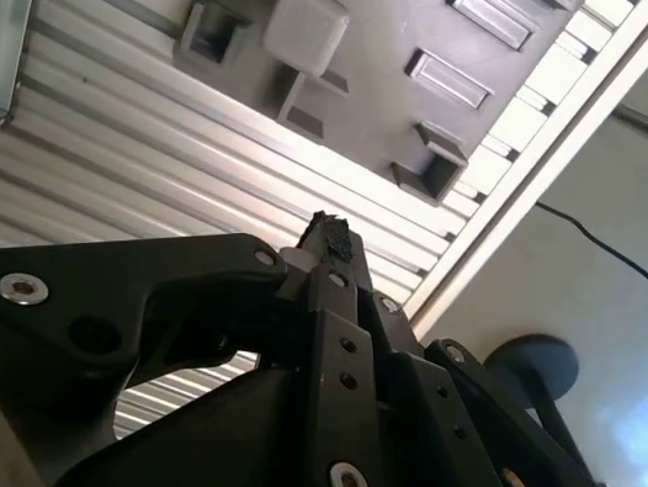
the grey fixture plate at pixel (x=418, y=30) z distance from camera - 12.5 inches
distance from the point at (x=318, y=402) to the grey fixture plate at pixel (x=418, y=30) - 11.8 inches
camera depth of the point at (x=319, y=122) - 13.5 inches
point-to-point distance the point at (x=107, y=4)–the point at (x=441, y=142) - 9.3 inches
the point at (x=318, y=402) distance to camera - 2.9 inches
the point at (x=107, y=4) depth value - 12.4 inches
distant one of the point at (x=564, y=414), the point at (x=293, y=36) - the point at (x=564, y=414)
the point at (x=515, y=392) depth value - 61.4 inches
